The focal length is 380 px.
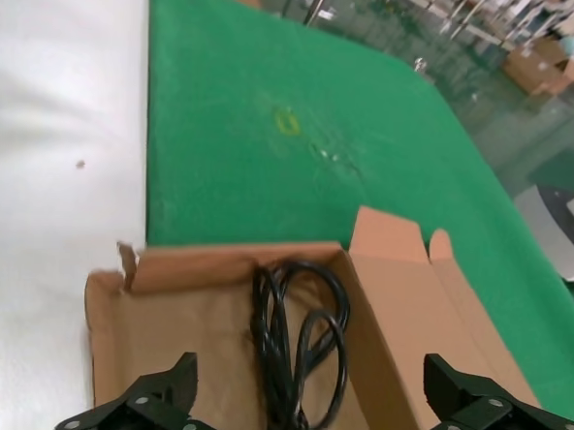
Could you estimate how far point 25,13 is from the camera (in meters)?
0.419

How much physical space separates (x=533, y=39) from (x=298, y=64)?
487.7 cm

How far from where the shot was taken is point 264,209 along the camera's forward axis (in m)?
0.396

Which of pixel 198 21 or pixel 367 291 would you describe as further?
pixel 198 21

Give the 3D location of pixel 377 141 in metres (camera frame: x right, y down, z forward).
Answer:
(0.138, -0.112, 0.580)

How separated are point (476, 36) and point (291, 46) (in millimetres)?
4926

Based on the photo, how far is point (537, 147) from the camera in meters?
3.286

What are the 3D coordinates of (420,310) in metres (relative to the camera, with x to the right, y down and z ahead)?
(0.136, 0.098, 0.389)

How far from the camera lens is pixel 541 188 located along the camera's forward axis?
203.1cm

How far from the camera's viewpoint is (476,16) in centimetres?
452.4

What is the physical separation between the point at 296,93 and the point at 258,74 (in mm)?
61

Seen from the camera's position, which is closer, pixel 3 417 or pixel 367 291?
pixel 3 417

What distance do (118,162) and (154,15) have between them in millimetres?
277

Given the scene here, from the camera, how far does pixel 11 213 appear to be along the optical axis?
28.5cm

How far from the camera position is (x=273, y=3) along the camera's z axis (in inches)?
105.50

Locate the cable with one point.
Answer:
[296, 338]

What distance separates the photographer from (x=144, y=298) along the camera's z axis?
0.281 meters

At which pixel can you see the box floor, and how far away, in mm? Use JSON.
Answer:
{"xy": [185, 318], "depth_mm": 289}

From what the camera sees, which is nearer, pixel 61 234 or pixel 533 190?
pixel 61 234
